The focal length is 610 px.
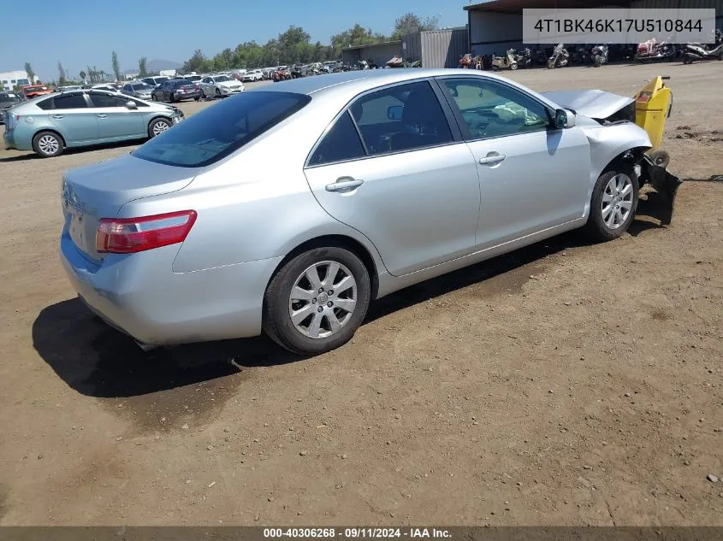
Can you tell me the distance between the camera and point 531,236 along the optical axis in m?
4.79

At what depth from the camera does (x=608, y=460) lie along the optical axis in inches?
110

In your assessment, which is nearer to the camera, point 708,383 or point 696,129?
point 708,383

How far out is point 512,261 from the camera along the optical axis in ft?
17.3

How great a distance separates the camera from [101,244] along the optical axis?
331 cm

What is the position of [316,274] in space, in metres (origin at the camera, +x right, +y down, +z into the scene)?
(-0.27, 0.03, 3.70)

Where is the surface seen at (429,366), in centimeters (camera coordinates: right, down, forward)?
(41, 58, 371)

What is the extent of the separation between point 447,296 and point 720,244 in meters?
2.50

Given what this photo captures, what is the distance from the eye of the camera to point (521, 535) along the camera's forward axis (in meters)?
2.43

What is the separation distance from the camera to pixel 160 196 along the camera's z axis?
10.6 ft

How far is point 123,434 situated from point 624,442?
253 cm

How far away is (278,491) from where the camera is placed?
2.75 metres

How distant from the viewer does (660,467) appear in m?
2.72

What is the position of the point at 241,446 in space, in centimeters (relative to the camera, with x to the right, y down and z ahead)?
(-61, 89, 309)

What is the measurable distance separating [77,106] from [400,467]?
573 inches

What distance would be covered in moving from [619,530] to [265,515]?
4.74 ft

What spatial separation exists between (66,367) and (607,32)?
44004mm

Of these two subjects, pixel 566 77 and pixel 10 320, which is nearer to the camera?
pixel 10 320

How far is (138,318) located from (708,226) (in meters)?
5.05

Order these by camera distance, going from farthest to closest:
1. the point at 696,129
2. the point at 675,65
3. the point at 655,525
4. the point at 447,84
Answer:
the point at 675,65 → the point at 696,129 → the point at 447,84 → the point at 655,525

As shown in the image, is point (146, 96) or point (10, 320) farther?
point (146, 96)

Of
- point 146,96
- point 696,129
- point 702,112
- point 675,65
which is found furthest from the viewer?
point 146,96

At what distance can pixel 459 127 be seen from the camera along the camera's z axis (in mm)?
4305
